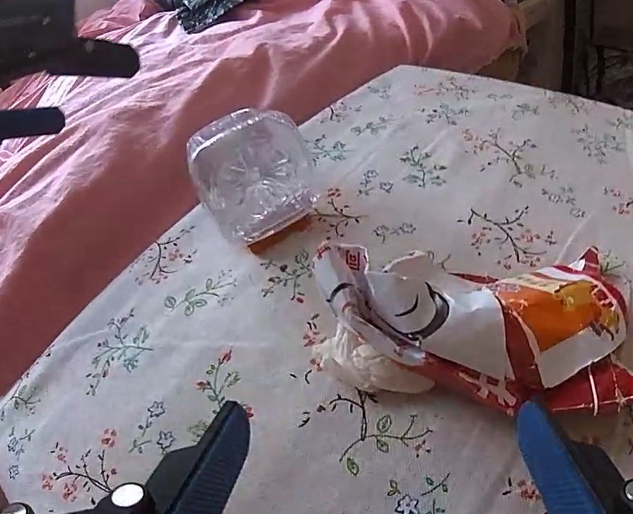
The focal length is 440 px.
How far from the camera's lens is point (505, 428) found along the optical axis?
0.475 feet

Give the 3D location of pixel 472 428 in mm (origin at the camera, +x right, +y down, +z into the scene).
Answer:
(58, 65, 149)

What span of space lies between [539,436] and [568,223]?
0.546 feet

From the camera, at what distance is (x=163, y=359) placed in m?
0.209

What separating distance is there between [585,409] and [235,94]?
0.363 m

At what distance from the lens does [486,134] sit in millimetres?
299

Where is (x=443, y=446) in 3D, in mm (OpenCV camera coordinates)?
(46, 71, 147)

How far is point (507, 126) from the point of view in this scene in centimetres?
30.4

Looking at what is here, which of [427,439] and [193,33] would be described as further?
[193,33]

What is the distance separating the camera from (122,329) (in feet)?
0.760

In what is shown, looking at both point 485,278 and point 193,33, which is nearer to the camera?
point 485,278

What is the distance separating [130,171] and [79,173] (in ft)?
0.141

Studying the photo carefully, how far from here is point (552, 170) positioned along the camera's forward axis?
0.836 ft

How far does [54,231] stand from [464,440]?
0.288 m

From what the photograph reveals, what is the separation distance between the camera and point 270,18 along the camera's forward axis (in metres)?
0.554

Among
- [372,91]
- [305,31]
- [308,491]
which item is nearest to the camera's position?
[308,491]

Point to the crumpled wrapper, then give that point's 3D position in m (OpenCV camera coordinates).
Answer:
(490, 324), at (0.058, 0.022, 0.135)

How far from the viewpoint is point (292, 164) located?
0.697 ft
